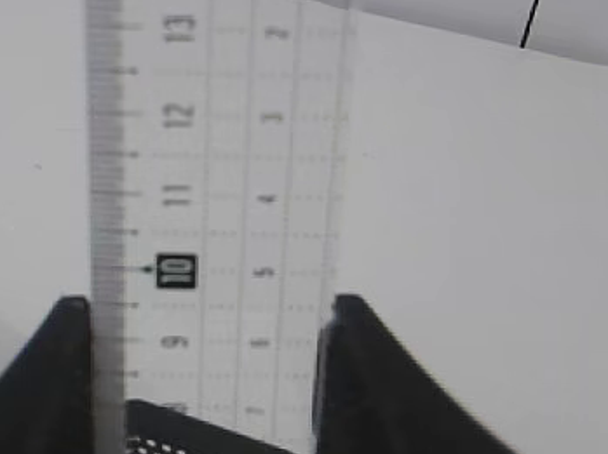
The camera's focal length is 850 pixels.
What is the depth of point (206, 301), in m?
0.108
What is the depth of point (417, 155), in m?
0.534
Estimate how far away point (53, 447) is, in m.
0.083
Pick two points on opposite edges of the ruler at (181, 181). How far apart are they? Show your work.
True size ~ 3.0 cm
Endpoints: (91, 181), (338, 181)
Size in the image = 338 - 91 = 247 px
